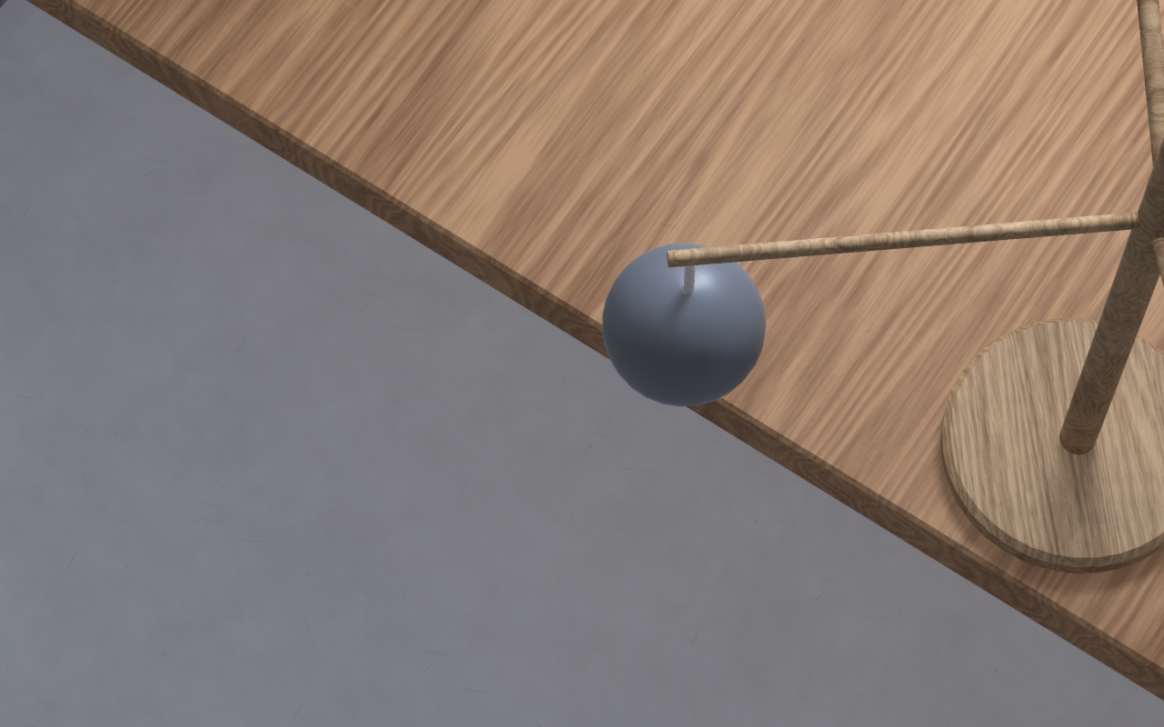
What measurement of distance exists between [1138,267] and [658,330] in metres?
0.177

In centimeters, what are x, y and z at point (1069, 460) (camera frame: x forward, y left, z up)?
(126.4, -20.5, -4.1)

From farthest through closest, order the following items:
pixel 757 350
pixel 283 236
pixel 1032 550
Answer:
pixel 283 236 → pixel 1032 550 → pixel 757 350

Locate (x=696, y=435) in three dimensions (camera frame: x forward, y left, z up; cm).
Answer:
(212.7, -8.1, -5.1)

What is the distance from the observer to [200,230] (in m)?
2.197

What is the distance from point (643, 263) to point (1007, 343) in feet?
0.796

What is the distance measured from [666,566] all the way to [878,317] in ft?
2.626

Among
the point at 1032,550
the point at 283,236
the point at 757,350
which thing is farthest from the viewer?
the point at 283,236

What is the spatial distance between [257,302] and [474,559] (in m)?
0.254

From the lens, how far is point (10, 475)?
83.54 inches

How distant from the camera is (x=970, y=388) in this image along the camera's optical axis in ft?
4.194

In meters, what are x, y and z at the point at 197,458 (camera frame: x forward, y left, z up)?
(2.125, 0.272, -0.067)

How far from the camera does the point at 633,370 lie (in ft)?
3.618

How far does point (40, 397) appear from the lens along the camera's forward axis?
7.039ft

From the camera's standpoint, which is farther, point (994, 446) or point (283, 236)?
point (283, 236)

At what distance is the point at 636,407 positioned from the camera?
2136 mm

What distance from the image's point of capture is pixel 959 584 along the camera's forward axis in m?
2.080

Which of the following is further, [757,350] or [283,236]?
[283,236]

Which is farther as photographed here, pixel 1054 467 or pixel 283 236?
pixel 283 236

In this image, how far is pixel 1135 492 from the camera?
1258mm

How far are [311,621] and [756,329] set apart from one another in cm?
102.2

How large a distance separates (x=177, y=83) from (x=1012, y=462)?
1.376ft

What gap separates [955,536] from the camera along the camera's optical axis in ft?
4.155
